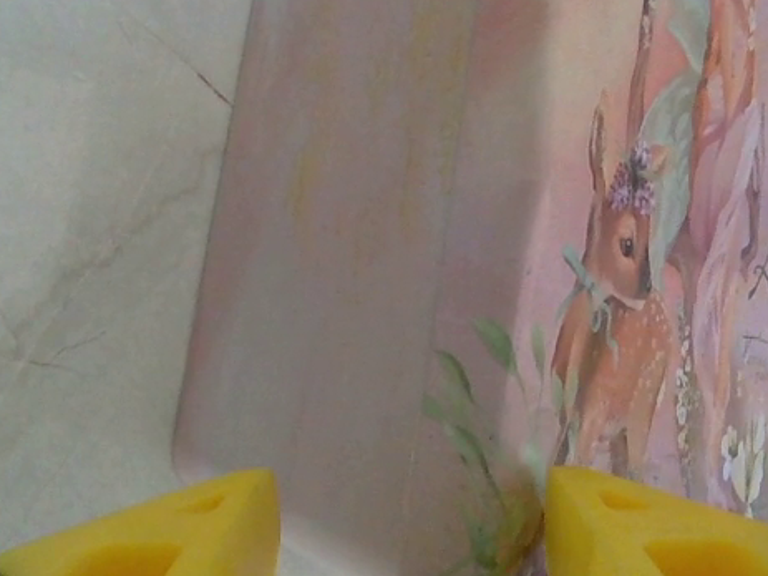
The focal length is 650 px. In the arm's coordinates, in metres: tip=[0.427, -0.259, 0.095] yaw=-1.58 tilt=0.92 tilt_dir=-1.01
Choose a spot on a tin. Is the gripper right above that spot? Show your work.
Tin: pixel (546, 223)
Going straight down, the gripper lands at: (409, 502)
Offset right in the picture ≈ 0.014 m
Offset up in the picture ≈ 0.040 m
Picture right, in the arm's axes = (cos(yaw), sin(yaw)) = (cos(-1.58), sin(-1.58)) = (-0.009, -1.000)
Picture up, in the arm's axes = (-sin(yaw), cos(yaw)) = (1.000, -0.009)
Move = offset right × picture right + offset up × picture up = 0.014 × (-0.009, -1.000) + 0.040 × (1.000, -0.009) = (0.040, -0.014) m
Target = tip + move = (0.427, -0.259) + (0.040, -0.014) = (0.467, -0.273) m
Distance to move = √(0.040² + (-0.014)²) = 0.042 m
Lined up (within 0.02 m)? 0.042 ≥ 0.02, so no
